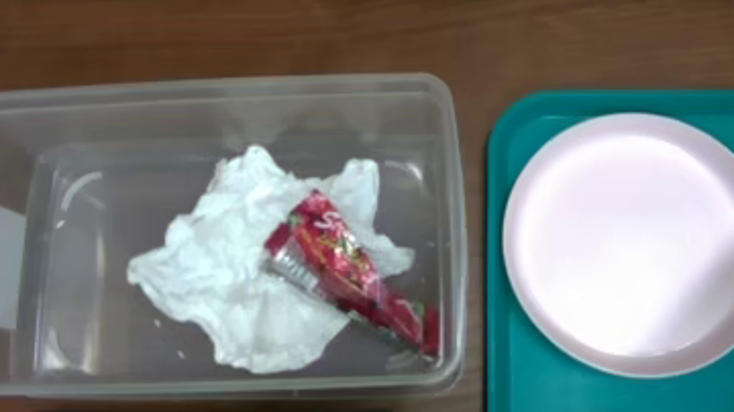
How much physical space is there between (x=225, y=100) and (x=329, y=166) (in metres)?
0.096

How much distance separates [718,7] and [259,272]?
1.335 feet

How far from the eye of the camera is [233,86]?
42.7 centimetres

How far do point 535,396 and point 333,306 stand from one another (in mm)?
151

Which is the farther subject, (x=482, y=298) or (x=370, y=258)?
(x=482, y=298)

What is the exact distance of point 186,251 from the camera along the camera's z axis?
0.470 meters

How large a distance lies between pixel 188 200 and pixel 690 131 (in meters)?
0.370

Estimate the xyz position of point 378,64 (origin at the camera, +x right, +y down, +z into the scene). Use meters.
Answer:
(0.010, -0.110, 0.529)

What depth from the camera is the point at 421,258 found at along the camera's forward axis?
0.471 metres

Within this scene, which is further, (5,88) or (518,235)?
(5,88)

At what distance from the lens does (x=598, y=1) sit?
523 mm

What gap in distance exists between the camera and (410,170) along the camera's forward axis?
49.3cm

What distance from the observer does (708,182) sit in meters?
0.462

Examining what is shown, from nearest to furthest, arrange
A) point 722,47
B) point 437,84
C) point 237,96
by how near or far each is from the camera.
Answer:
1. point 437,84
2. point 237,96
3. point 722,47

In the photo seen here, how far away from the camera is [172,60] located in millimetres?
552

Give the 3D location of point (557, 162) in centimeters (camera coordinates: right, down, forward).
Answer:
(13.9, -3.2, 47.6)

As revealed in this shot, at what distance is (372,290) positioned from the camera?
42.6 cm

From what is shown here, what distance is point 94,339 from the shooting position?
0.485 meters

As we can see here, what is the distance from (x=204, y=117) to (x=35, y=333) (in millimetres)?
199

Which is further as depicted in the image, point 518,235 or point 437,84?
point 518,235

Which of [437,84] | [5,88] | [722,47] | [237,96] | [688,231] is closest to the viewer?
[437,84]

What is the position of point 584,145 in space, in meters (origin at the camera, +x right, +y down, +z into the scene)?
(0.159, -0.044, 0.477)

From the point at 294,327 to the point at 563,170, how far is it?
0.222 meters
